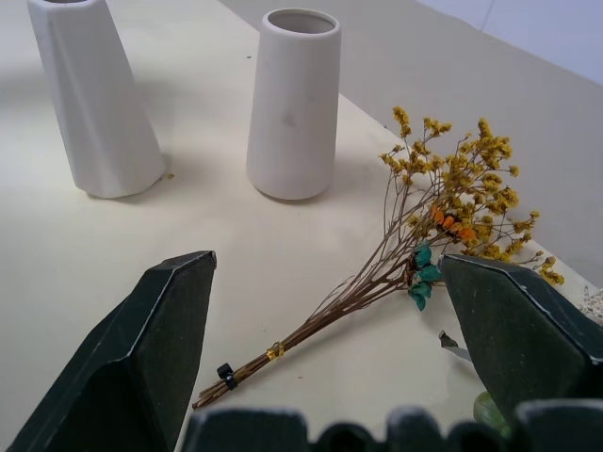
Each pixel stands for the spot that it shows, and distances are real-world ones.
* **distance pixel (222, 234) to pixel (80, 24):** 17 cm
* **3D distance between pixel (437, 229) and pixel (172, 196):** 22 cm
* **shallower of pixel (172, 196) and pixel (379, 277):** Pixel (379, 277)
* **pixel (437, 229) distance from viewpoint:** 27 cm
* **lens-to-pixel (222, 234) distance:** 29 cm
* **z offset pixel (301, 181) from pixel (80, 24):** 9 cm
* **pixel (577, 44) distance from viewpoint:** 56 cm
